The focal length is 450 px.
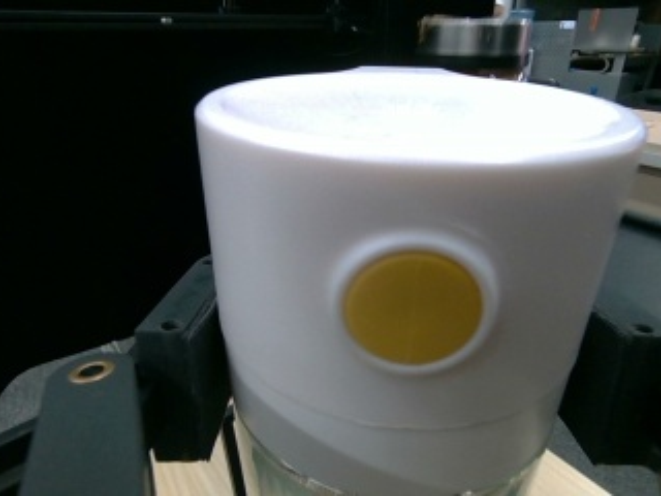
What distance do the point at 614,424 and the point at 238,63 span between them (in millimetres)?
1350

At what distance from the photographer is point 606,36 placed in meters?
4.218

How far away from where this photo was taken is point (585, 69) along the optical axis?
14.430 feet

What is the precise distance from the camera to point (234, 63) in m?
1.258

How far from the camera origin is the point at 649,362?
0.222 ft

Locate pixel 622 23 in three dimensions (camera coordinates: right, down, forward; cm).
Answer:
(275.2, -211.0, 413.1)

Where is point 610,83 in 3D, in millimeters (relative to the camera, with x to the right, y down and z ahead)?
(2723, -1598, 4275)

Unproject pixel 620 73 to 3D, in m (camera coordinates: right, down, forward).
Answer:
(2.792, -1.679, 4.223)

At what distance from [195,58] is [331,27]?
1.447 ft

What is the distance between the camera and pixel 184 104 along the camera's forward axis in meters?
1.201

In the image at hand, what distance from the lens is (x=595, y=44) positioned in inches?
168.43

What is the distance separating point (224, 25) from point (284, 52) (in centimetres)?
20.5

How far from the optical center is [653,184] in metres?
1.231

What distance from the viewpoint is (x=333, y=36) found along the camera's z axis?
1.399 metres

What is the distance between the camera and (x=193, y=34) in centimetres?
115.8

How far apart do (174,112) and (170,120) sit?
0.024 m
